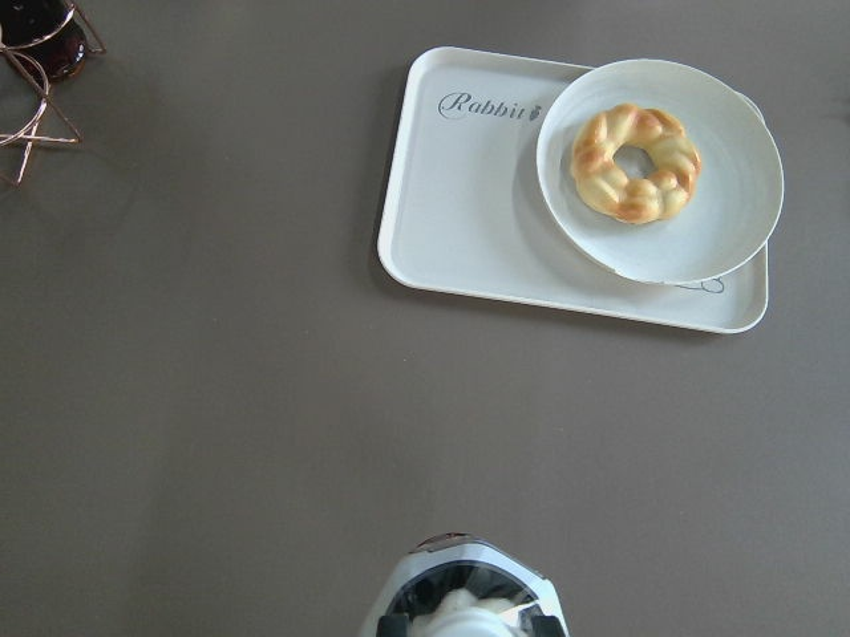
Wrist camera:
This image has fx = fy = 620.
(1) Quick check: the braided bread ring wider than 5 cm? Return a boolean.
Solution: True
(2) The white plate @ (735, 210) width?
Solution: It's about 19.5 cm across.
